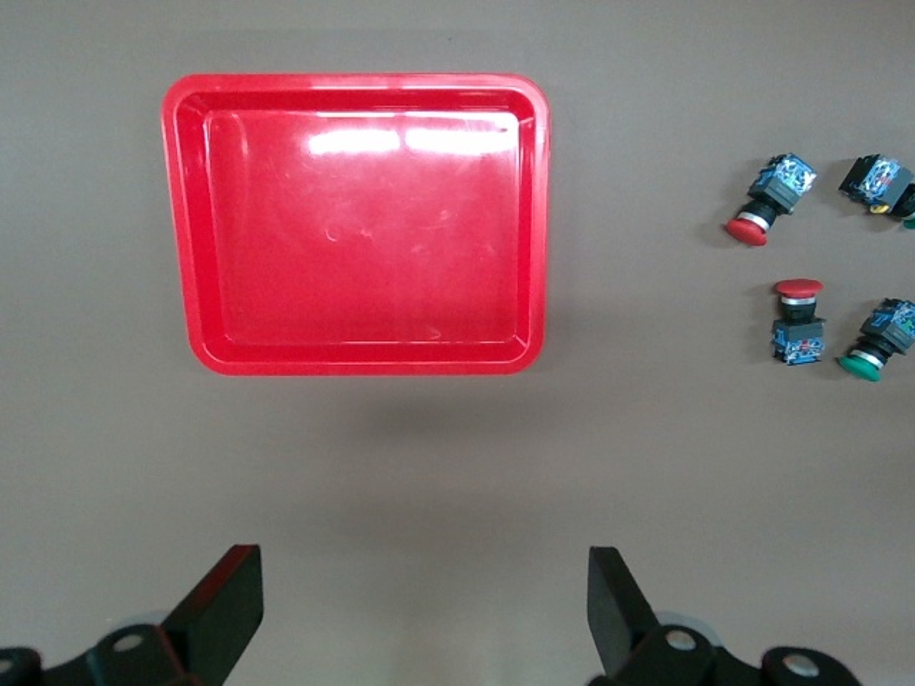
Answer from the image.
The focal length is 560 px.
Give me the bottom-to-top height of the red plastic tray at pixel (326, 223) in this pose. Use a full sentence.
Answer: The red plastic tray at pixel (326, 223) stands 2.8 cm high.
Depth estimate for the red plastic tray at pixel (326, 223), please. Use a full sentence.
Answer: The red plastic tray at pixel (326, 223) is at a depth of 51.8 cm.
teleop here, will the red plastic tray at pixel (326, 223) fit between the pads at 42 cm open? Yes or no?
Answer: yes
